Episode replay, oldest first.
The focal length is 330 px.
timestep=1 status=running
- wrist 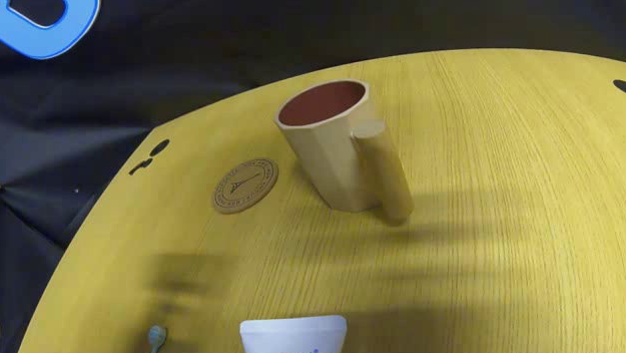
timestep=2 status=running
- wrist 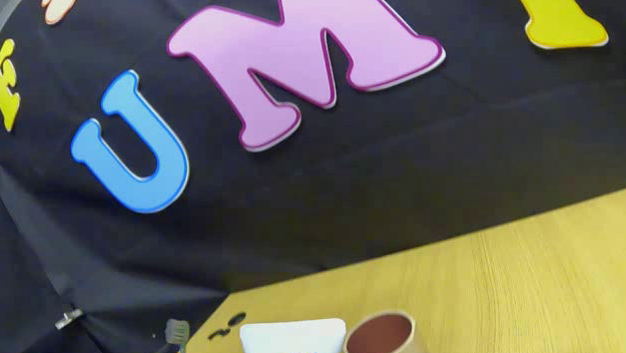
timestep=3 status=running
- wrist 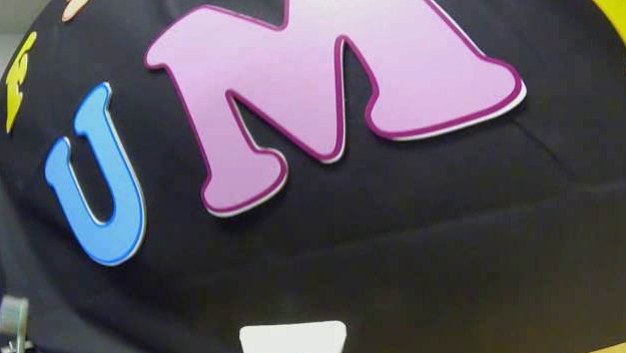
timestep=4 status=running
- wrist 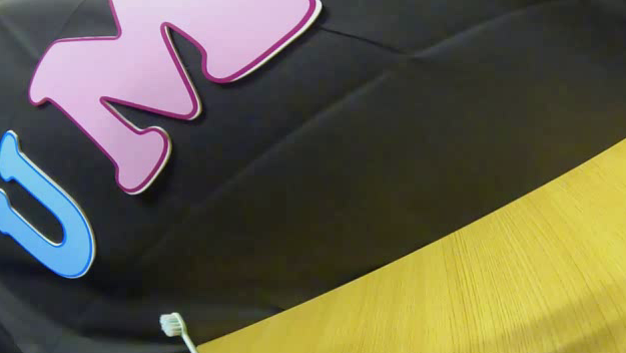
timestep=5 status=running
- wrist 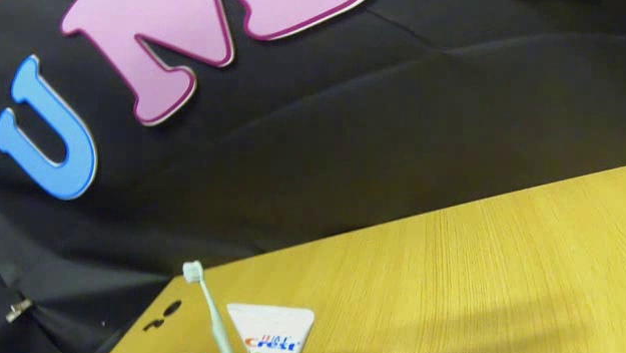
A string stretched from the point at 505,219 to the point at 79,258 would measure 94.5 cm.
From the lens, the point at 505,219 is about 33.5 cm away.
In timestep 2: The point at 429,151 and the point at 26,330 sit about 127.6 cm from each other.
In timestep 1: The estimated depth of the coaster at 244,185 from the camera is 37.3 cm.
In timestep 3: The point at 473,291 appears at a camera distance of 27.9 cm.
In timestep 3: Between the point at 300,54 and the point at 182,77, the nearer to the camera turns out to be the point at 300,54.
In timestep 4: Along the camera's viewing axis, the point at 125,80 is 34.4 cm out.
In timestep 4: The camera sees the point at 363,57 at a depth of 30.9 cm.
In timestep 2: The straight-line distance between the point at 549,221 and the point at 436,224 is 20.9 cm.
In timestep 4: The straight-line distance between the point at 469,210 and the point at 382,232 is 11.6 cm.
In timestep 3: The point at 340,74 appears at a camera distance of 30.3 cm.
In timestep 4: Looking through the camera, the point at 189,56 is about 32.7 cm away.
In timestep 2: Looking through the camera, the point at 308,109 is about 51.4 cm away.
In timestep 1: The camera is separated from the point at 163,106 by 68.4 cm.
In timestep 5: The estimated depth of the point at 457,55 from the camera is 31.1 cm.
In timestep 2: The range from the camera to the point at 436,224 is 54.7 cm.
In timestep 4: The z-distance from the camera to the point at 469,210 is 36.2 cm.
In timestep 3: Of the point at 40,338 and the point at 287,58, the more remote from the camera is the point at 40,338.
